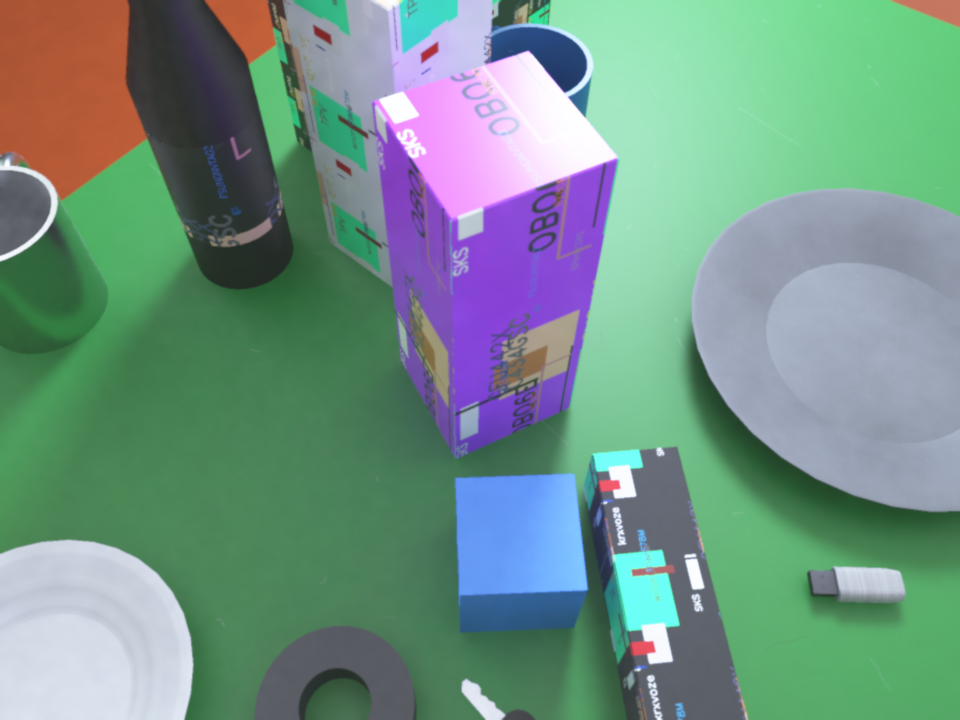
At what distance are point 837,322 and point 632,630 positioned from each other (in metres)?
0.25

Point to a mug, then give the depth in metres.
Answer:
(44, 269), 0.466 metres

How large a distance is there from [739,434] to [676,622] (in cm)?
13.5

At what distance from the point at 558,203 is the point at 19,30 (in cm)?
175.4

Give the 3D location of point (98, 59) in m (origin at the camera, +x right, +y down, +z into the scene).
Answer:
(-0.724, -0.570, 1.665)

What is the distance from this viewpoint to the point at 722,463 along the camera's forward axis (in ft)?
1.56

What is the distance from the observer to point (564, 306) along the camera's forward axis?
0.40 meters

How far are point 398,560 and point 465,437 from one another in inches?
2.80

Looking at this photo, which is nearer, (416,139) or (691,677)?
(416,139)

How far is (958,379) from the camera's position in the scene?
503 mm

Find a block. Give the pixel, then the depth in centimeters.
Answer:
[519,553], 38.8 centimeters

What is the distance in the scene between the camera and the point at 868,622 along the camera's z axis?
16.90 inches

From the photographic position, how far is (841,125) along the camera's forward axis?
62.4cm

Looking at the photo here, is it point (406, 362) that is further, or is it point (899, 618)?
point (406, 362)

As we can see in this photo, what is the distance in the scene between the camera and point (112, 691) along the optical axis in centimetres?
40.3

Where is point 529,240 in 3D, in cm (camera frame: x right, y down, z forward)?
(2.0, -4.8, 34.9)

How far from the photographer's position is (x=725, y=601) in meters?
0.43

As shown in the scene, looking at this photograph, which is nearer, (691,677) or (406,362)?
(691,677)

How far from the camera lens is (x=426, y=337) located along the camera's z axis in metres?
0.42
